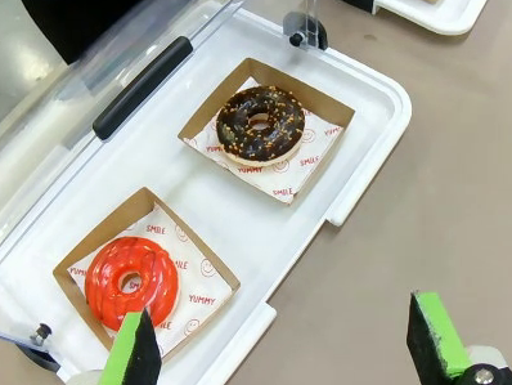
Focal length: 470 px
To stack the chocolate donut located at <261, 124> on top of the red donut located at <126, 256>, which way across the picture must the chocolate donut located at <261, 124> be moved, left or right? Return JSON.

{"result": "left"}

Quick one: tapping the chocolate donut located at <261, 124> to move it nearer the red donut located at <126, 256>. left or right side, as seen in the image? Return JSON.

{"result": "right"}

